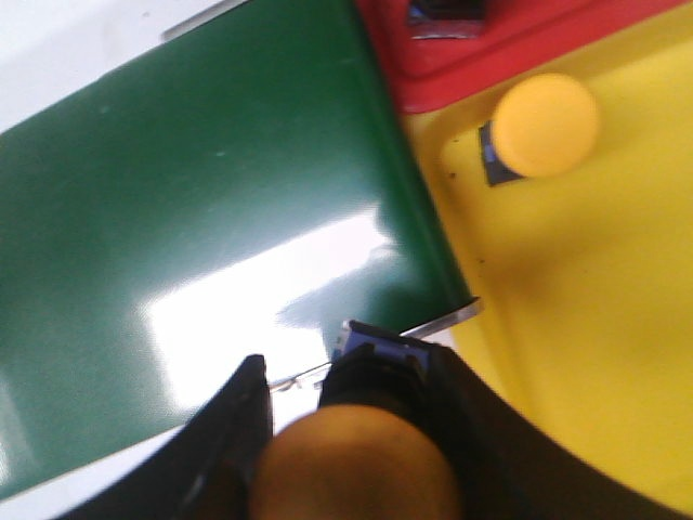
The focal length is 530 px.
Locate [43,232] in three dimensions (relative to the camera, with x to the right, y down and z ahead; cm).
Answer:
(-12.8, -0.7, 22.4)

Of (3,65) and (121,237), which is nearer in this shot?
(121,237)

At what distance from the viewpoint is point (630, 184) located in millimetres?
256

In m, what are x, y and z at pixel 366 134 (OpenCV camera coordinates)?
(0.006, -0.043, 0.202)

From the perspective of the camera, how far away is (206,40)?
8.21 inches

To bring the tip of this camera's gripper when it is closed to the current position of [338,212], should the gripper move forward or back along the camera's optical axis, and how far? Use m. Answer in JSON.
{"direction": "forward", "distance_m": 0.087}

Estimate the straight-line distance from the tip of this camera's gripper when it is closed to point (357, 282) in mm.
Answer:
89

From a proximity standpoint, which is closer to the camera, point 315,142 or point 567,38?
point 315,142

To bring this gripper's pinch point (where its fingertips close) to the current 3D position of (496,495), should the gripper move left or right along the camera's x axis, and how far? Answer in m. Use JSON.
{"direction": "right", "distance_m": 0.018}

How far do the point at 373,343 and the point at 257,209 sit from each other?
0.320 feet

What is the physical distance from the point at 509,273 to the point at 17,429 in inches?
9.20

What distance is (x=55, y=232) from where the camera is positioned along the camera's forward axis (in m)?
0.223

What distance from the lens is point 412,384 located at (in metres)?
0.117

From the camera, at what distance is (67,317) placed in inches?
8.84

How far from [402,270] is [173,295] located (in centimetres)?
9.3

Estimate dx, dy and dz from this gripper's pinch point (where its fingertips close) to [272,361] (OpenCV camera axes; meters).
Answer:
(-0.032, 0.013, 0.094)

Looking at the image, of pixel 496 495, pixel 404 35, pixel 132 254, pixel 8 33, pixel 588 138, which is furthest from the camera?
pixel 8 33

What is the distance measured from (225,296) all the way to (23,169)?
0.333 feet

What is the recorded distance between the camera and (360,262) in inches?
8.02

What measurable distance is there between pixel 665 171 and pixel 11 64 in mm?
348

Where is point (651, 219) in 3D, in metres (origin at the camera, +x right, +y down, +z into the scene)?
(0.144, -0.014, 0.256)

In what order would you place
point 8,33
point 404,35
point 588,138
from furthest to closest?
point 8,33, point 404,35, point 588,138

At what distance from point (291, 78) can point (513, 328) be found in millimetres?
159

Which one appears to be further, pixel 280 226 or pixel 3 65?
pixel 3 65

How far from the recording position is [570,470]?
7.0cm

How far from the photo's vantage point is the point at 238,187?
8.28 inches

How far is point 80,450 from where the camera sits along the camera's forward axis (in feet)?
0.741
